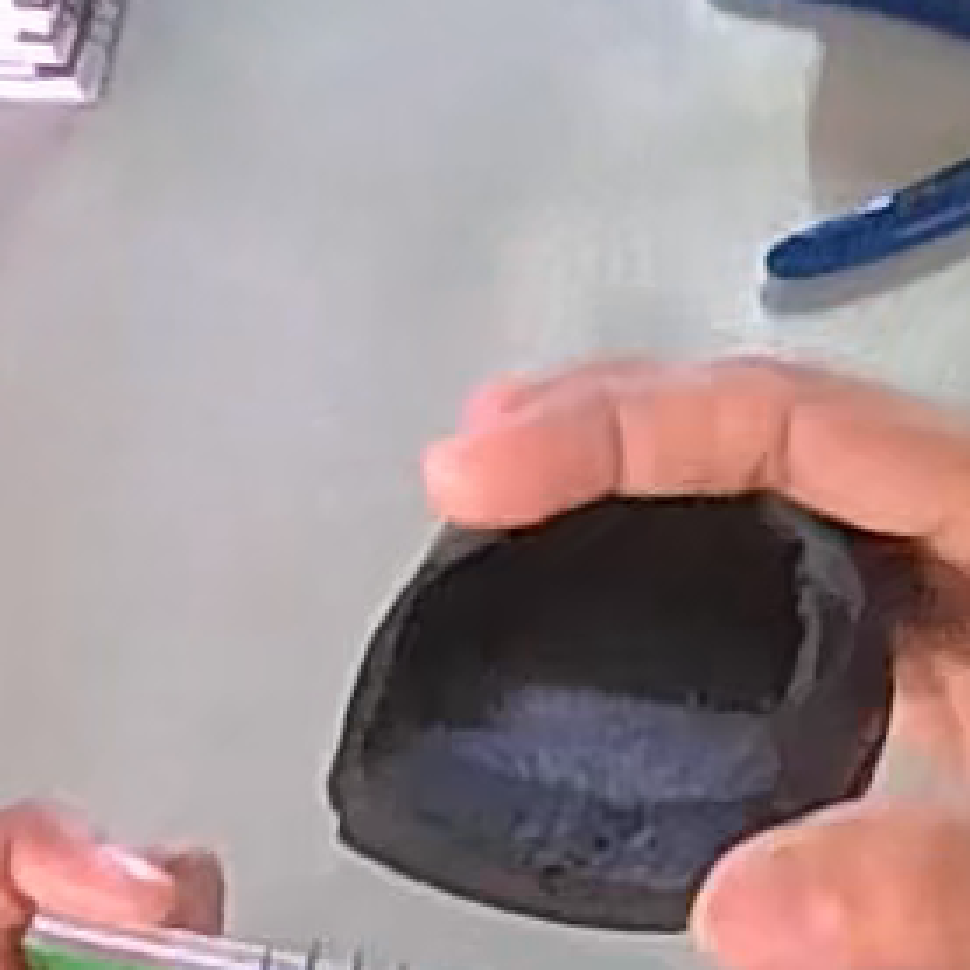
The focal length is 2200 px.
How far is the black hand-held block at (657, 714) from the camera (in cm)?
28.1
